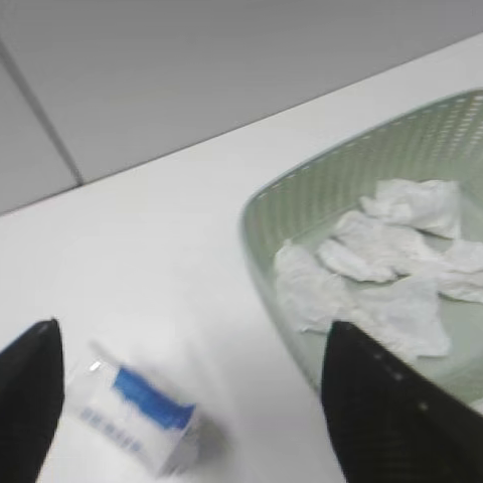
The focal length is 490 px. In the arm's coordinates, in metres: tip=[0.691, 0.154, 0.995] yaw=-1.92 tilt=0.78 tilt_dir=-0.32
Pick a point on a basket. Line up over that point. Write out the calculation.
Basket: pixel (449, 140)
Where the gripper would land: (196, 403)
Gap right in the picture ≈ 0.173 m
Gap up in the picture ≈ 0.175 m
Picture right, in the arm's axes = (cos(yaw), sin(yaw)) = (cos(-1.92), sin(-1.92)) = (-0.342, -0.940)
Picture up, in the arm's axes = (-sin(yaw), cos(yaw)) = (0.940, -0.342)
Move = gap right × picture right + gap up × picture up = 0.173 × (-0.342, -0.940) + 0.175 × (0.940, -0.342) = (0.105, -0.222) m
New position = tip + move = (0.691, 0.154) + (0.105, -0.222) = (0.796, -0.068) m
Distance to move = √(0.105² + (-0.222)²) = 0.246 m
Lined up before moving (within 0.02 m)? 0.246 ≥ 0.02, so no
